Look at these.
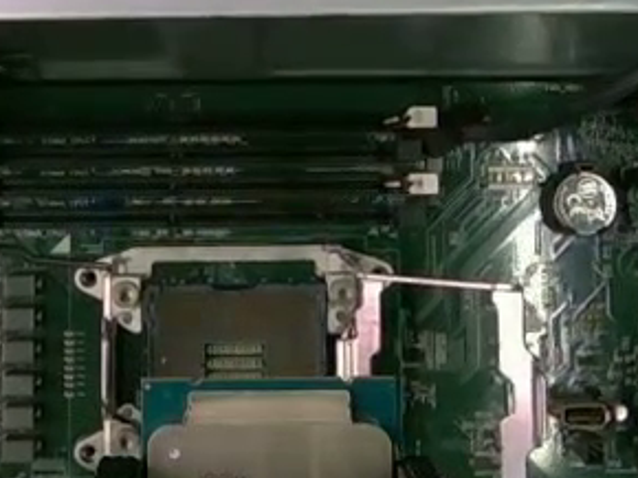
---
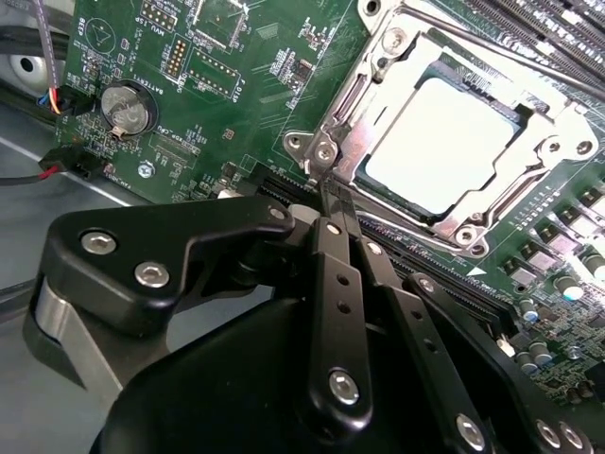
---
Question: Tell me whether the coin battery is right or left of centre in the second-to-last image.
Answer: Right

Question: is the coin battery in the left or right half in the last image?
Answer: Left

